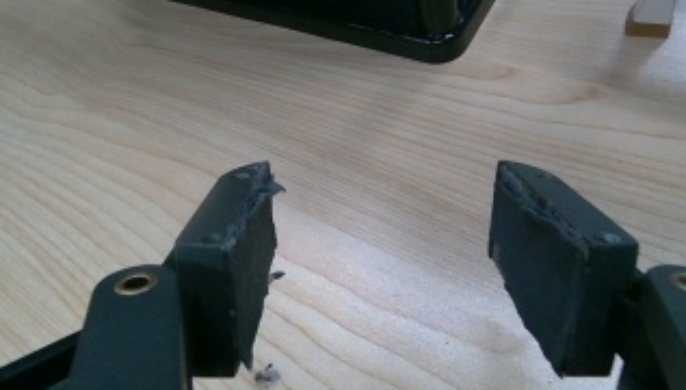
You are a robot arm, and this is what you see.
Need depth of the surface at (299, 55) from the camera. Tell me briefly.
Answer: Around 23.9 cm.
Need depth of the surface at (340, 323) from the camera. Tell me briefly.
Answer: Around 16.6 cm.
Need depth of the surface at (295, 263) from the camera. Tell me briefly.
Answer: Around 18.3 cm.
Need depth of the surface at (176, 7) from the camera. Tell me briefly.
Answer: Around 29.2 cm.
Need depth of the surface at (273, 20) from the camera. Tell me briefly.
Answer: Around 25.3 cm.
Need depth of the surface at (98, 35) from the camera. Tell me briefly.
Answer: Around 30.1 cm.
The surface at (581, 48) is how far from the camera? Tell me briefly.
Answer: 19.3 cm, roughly.
